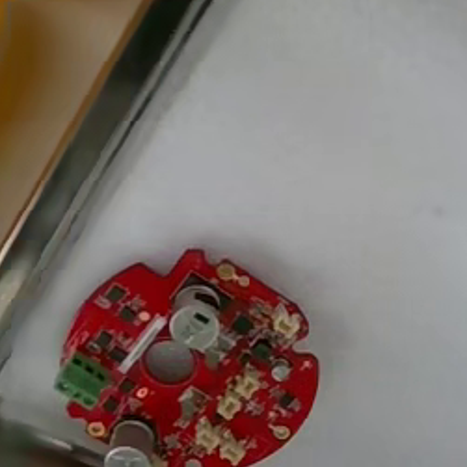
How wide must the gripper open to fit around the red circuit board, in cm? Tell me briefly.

roughly 9.1 centimetres

